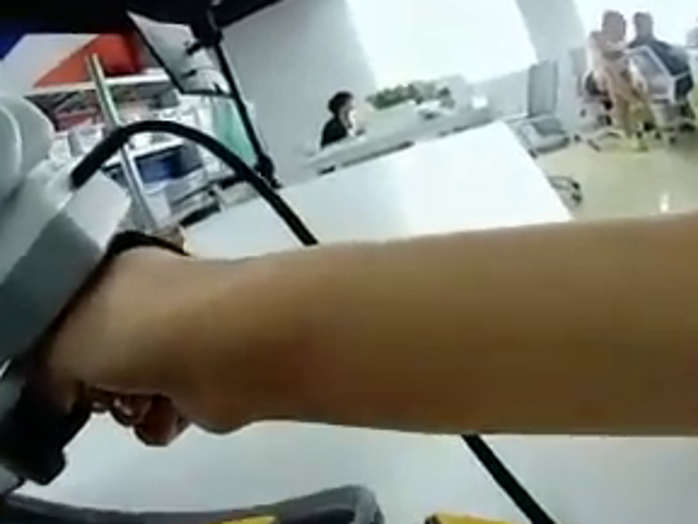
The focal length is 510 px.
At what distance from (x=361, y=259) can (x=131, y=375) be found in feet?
0.228

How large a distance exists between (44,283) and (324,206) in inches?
30.02

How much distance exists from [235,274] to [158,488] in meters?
0.162

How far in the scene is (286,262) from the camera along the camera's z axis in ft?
0.397

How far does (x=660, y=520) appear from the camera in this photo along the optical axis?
0.117 meters

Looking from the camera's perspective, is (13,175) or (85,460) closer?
(13,175)

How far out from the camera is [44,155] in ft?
0.438

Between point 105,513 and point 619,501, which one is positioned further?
point 105,513

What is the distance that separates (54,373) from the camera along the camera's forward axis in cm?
14.1

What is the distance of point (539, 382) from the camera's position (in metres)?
0.096

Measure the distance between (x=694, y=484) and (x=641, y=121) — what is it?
473.5cm

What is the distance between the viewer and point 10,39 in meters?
2.985

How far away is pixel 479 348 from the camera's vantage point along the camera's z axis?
99mm

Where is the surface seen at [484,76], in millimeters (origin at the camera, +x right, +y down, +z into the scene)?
(1352, -1884, 4834)

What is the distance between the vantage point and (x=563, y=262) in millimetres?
98

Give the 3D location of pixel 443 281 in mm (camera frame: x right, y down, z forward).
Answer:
(19, 4, 105)

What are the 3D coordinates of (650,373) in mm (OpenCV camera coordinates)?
(60, 21, 88)

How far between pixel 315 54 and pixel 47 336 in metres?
5.379

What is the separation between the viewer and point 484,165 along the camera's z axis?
29.03 inches

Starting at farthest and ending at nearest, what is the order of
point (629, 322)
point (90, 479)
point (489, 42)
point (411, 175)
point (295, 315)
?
point (489, 42), point (411, 175), point (90, 479), point (295, 315), point (629, 322)

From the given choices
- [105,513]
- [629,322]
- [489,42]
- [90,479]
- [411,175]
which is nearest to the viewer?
[629,322]

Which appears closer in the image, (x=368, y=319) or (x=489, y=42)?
(x=368, y=319)

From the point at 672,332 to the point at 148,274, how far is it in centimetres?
12.9
